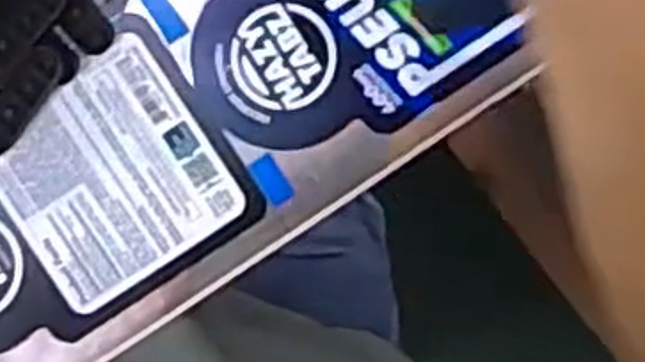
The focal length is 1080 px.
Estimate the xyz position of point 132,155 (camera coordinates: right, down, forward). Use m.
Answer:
(-0.073, -0.010, 0.408)

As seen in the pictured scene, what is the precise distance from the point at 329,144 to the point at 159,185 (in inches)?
2.68

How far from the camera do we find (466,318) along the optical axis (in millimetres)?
1280

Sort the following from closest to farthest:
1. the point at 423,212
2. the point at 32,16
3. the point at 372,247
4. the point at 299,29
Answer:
the point at 32,16 → the point at 299,29 → the point at 372,247 → the point at 423,212

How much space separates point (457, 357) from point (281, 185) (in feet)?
2.97

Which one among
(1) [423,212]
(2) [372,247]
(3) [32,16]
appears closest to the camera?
(3) [32,16]

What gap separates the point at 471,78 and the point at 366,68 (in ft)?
0.13

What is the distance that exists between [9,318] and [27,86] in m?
0.09

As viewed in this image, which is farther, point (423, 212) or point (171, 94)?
point (423, 212)

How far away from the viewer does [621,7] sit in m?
0.28

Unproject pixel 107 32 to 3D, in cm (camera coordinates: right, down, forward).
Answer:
(-8.1, -5.6, 40.0)

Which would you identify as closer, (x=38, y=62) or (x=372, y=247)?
(x=38, y=62)

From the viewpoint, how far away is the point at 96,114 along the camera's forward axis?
0.41 m

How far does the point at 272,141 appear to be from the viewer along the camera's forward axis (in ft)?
1.38

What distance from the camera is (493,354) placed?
1271 millimetres

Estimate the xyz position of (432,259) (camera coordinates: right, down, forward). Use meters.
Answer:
(0.125, 0.091, 1.288)

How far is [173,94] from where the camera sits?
41.0 cm

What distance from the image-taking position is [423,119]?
0.43 meters

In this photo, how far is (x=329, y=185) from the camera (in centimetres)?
42.5

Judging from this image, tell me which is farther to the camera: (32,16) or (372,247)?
(372,247)

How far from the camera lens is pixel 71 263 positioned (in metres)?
0.41

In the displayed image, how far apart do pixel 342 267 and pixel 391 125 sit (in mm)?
239

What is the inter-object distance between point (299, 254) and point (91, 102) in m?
0.26
